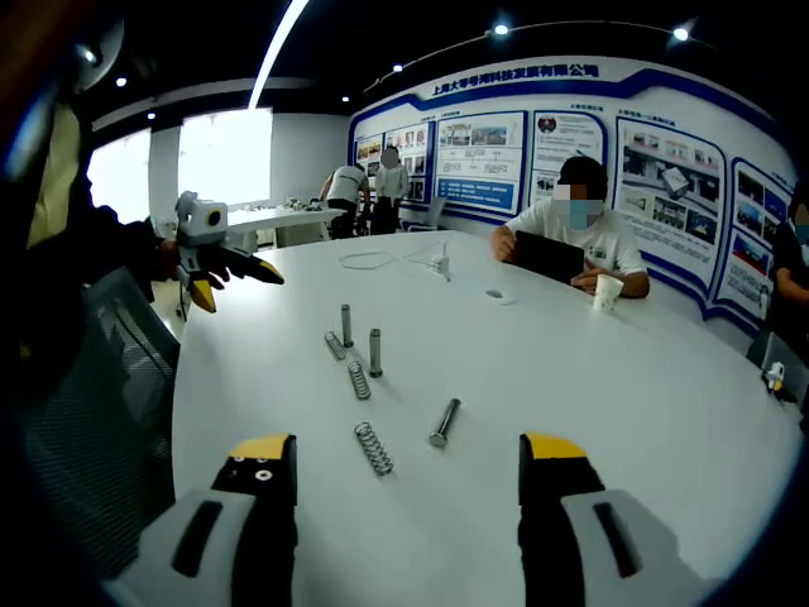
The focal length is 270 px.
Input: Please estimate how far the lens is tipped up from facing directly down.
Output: 65°
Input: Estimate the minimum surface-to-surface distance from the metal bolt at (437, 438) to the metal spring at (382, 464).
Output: 40 mm
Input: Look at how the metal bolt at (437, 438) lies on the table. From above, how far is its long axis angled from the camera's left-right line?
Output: 60°
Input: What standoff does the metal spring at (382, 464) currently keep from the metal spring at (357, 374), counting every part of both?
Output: 37 mm
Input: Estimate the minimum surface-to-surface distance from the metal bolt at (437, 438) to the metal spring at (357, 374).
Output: 80 mm
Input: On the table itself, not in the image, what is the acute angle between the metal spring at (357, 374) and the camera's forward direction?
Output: 22°
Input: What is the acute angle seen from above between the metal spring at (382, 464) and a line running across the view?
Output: 63°
